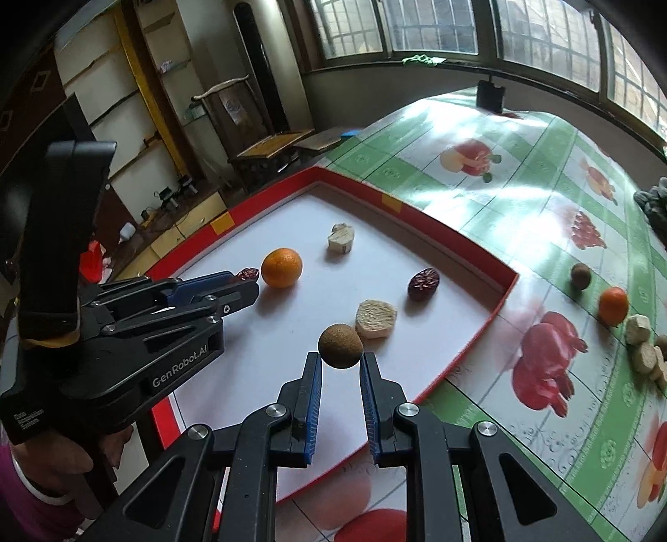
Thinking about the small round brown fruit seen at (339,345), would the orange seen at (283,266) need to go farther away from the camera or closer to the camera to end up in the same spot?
closer
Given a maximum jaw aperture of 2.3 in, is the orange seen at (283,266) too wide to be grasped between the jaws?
nope
